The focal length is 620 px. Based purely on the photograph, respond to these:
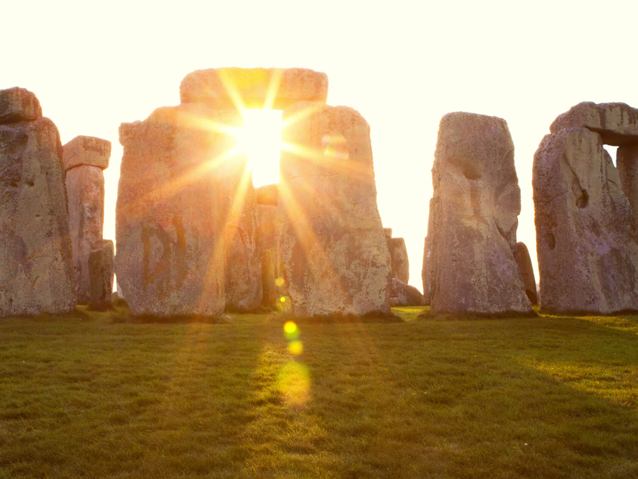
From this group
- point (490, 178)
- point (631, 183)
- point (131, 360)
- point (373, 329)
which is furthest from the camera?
point (631, 183)

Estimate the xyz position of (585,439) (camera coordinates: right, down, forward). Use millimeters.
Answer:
(1876, 1415, 4529)

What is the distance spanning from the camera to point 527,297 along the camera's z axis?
12.3 metres

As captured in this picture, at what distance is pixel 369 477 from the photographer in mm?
3904

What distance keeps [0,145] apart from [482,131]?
913 cm

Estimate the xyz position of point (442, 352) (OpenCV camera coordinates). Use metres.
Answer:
(1.47, 1.35, 7.53)

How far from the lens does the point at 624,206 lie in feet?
42.5

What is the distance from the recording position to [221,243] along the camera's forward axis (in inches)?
438

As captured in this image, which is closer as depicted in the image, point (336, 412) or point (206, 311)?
point (336, 412)

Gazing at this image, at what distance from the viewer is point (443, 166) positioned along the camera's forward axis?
38.0ft

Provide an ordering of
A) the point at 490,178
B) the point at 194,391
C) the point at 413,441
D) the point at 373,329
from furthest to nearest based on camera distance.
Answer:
1. the point at 490,178
2. the point at 373,329
3. the point at 194,391
4. the point at 413,441

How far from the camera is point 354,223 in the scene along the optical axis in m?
10.9

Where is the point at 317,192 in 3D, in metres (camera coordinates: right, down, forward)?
(-0.04, -0.84, 10.90)

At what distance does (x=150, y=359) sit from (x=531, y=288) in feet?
36.4

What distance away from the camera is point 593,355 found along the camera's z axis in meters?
7.49

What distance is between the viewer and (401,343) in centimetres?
829

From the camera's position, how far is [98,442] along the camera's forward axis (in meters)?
4.40

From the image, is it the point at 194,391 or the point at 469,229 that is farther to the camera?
the point at 469,229

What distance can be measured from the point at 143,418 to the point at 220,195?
6672 mm

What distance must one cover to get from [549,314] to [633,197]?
161 inches

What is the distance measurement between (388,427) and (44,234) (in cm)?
860

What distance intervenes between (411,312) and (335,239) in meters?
3.64

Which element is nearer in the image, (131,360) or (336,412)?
(336,412)
